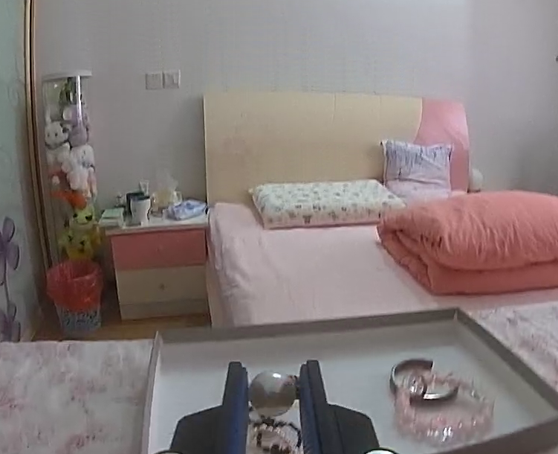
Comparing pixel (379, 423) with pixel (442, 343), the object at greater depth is pixel (442, 343).
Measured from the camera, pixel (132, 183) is 226 cm away.
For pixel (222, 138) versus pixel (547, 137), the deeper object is pixel (547, 137).
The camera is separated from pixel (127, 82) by 214 cm.
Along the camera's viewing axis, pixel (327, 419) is 9 cm out.
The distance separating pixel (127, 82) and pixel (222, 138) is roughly 57 cm.
